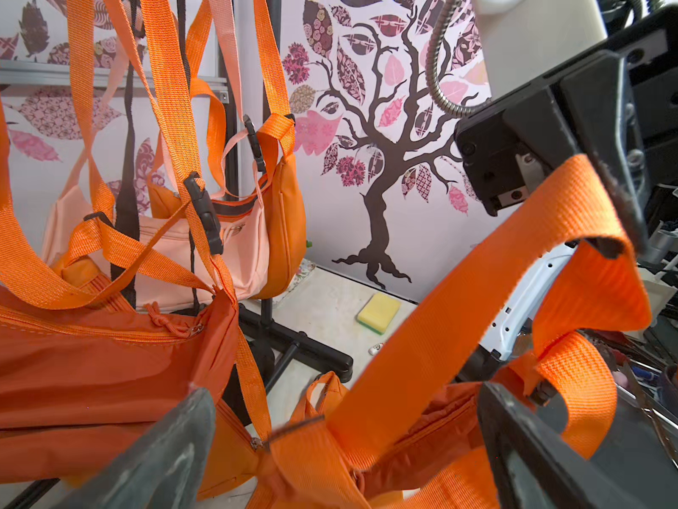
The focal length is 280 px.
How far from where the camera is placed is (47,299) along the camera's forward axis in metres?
0.22

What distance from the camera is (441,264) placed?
0.81m

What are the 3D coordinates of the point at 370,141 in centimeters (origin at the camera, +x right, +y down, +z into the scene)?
(8.6, -28.2, 74.4)

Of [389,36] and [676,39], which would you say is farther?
[389,36]

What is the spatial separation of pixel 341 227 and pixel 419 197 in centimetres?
25.0

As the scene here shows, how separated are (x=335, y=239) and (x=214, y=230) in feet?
2.21

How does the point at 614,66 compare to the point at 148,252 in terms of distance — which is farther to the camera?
the point at 148,252

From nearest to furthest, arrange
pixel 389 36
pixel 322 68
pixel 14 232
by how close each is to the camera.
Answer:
pixel 14 232 → pixel 389 36 → pixel 322 68

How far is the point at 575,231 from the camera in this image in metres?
0.09

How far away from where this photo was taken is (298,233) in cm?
42.4

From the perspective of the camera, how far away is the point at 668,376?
62.2 cm

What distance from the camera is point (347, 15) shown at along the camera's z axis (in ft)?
2.14

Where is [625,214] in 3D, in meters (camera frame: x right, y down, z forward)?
(0.098, -0.013, 0.096)

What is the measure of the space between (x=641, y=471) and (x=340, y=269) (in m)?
0.74

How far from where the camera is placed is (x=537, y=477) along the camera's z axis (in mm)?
71

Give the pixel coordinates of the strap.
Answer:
[460,309]

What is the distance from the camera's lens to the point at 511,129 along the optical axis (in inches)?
5.40

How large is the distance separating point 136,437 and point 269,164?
0.30m
